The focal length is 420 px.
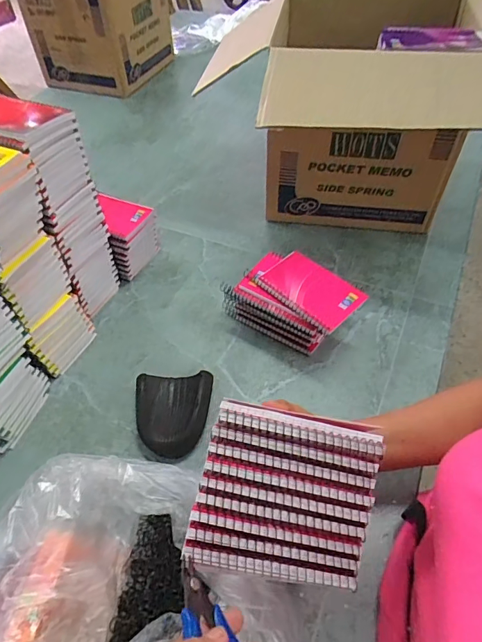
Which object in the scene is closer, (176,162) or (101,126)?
(176,162)

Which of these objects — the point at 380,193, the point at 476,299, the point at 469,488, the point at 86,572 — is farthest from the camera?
the point at 476,299

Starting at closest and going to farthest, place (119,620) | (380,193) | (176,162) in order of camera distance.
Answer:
(119,620) → (380,193) → (176,162)

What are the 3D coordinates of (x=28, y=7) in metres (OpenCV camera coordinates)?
(-0.595, -0.879, 1.178)

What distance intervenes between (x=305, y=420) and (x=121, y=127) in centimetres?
111.7

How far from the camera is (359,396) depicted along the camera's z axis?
569 millimetres

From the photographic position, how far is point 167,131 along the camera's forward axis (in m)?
1.101

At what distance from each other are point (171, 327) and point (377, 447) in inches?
15.74

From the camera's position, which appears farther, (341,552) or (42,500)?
(42,500)

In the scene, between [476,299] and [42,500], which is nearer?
[42,500]

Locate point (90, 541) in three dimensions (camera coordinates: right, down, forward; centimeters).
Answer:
(-12.8, 18.7, 35.6)

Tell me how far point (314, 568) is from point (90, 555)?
185 mm

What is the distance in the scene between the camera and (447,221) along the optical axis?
827 mm

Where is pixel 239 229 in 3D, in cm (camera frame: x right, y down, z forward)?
(-0.2, -17.6, 80.9)

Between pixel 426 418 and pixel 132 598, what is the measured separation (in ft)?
1.132

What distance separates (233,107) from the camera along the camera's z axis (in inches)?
43.82

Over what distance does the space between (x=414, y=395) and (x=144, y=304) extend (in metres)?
0.431

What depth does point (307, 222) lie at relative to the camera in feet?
2.633

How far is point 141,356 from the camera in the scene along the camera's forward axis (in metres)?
0.616

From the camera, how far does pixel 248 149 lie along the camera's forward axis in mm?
1018

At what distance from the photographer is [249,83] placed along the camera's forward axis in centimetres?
105.3

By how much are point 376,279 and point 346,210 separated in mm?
149

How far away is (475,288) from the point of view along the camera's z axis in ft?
6.718
